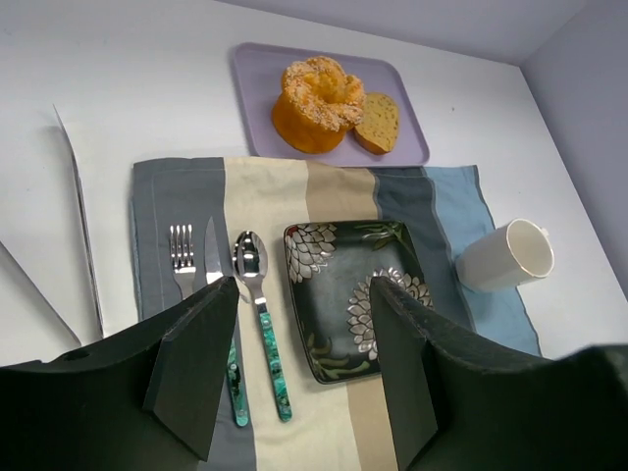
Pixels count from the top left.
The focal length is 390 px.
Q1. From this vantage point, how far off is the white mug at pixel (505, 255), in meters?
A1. About 0.484 m.

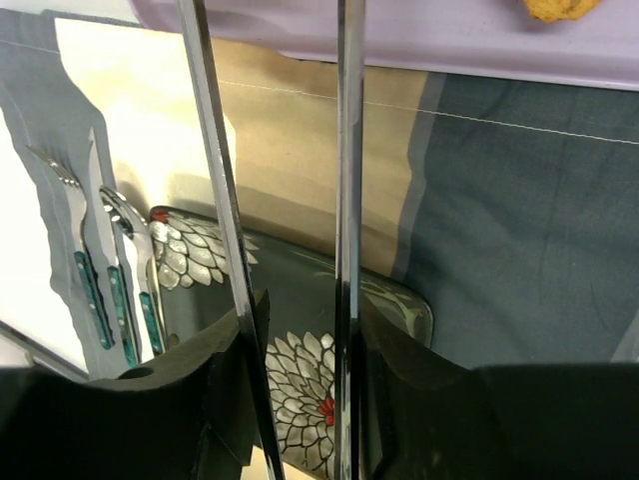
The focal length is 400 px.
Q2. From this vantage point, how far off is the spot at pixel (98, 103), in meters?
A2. About 0.255 m.

